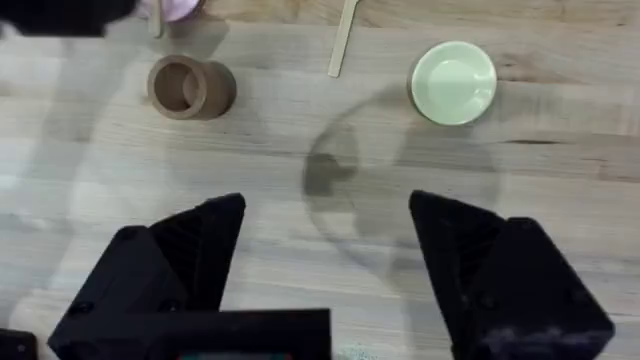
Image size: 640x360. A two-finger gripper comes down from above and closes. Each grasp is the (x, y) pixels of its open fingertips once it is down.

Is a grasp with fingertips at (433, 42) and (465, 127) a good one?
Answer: Yes

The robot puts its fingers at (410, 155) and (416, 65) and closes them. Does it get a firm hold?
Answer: No

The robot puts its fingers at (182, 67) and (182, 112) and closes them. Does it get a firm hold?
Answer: No

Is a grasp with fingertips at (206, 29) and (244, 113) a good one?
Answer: No

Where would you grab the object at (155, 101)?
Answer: [[188, 130], [198, 49]]

